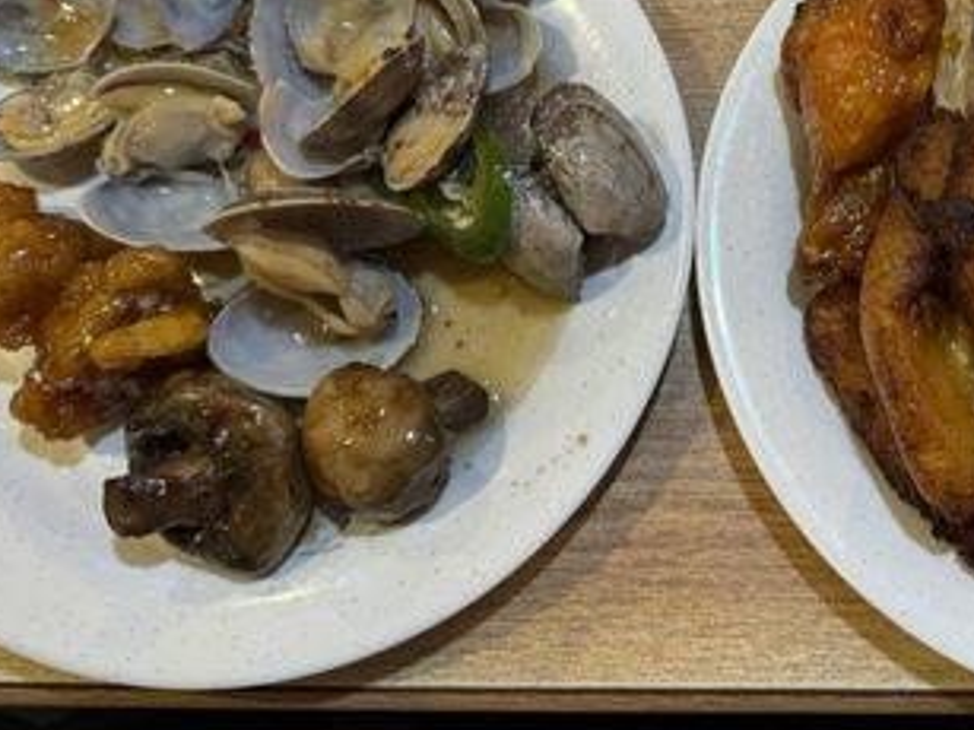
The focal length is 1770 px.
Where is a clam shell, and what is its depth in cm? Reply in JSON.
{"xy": [302, 341], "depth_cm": 47.7}
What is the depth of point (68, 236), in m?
0.48
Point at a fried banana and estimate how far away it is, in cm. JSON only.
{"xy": [934, 372], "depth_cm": 42.9}
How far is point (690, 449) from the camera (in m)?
0.49
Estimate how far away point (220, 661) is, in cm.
44.4
